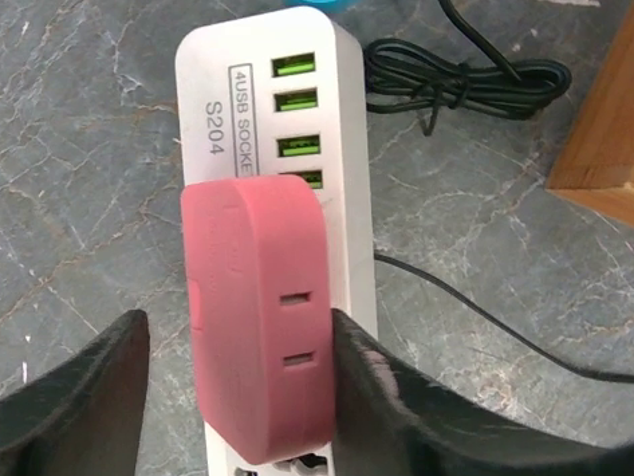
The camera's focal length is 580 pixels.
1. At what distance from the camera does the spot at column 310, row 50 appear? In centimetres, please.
approx. 15.5 centimetres
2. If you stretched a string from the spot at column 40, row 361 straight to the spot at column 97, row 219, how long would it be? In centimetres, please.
approx. 5.8 centimetres
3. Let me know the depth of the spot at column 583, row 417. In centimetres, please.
approx. 20.9 centimetres
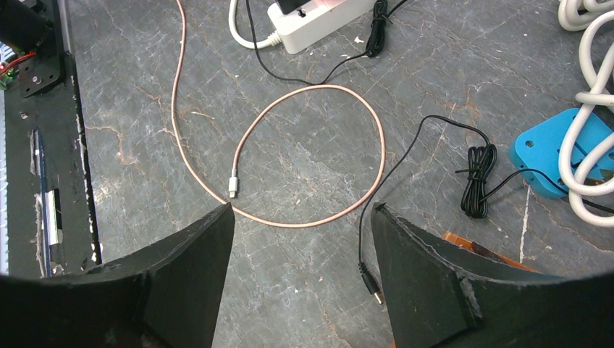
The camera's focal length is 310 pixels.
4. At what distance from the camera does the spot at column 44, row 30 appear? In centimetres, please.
approx. 45.1 centimetres
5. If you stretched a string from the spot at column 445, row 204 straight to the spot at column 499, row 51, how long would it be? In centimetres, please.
approx. 15.5 centimetres
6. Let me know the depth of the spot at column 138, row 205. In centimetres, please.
approx. 34.3 centimetres
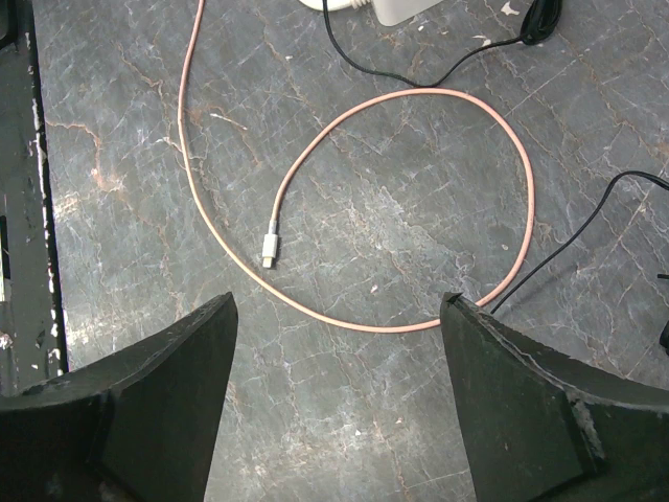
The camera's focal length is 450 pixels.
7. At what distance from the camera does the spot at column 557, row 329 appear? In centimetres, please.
approx. 22.5 centimetres
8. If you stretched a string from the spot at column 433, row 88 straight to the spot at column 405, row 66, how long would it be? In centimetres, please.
approx. 2.5 centimetres
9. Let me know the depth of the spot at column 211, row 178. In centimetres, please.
approx. 30.8 centimetres
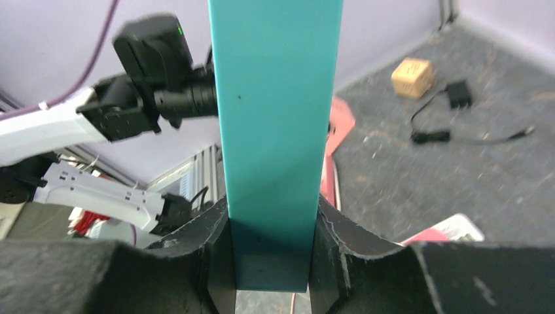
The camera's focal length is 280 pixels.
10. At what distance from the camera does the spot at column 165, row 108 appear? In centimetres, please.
approx. 33.5 centimetres
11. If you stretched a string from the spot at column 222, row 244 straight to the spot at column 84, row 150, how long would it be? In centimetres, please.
approx. 84.6 centimetres
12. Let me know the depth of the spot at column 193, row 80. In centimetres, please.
approx. 32.5 centimetres
